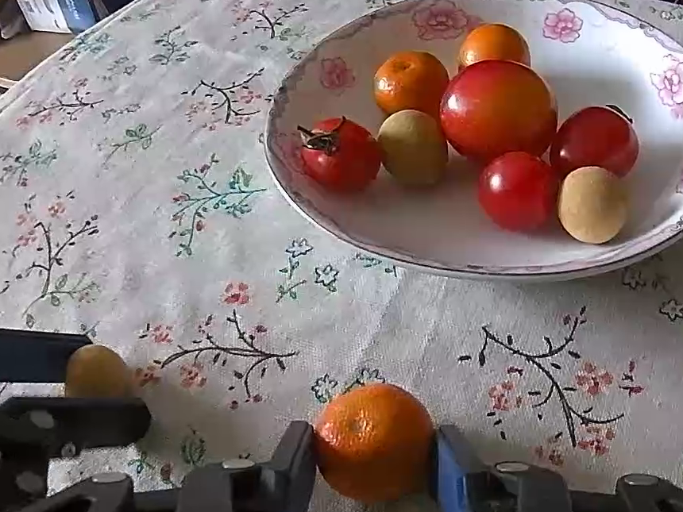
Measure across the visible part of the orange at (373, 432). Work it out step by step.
True size ≈ 3.0 cm
Endpoints: (366, 383), (385, 502)
Apparent size = √((385 − 366)² + (502 − 383)²) = 121 px
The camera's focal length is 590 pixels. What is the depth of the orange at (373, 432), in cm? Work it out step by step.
Depth = focal length × true size ÷ apparent size = 590 × 3.0 ÷ 121 = 14.6 cm
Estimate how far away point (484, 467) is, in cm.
10.8
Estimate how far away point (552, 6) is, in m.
0.25
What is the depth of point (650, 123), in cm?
22.2
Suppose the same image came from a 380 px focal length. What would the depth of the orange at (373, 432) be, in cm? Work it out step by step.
Depth = focal length × true size ÷ apparent size = 380 × 3.0 ÷ 121 = 9.4 cm
